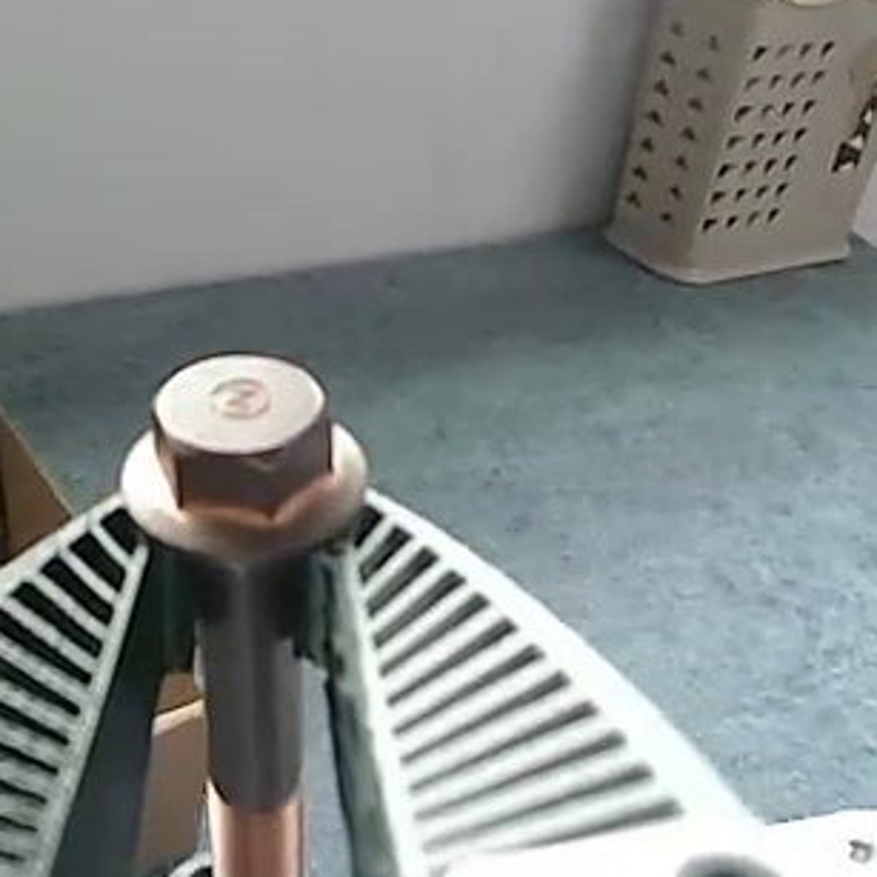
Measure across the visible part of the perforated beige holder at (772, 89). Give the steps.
True size ≈ 14.8 cm
Opposite edges: (735, 275), (794, 1)
Size in the image = √((794 − 735)² + (275 − 1)²) = 280 px
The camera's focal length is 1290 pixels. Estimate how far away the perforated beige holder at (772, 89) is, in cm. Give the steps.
Distance = focal length × true size / size in the image = 1290 × 14.8 / 280 = 68.2 cm
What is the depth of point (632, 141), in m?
0.690
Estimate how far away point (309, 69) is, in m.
0.586
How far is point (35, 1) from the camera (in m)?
0.505
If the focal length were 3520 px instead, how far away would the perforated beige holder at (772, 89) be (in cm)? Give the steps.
Distance = focal length × true size / size in the image = 3520 × 14.8 / 280 = 186.1 cm
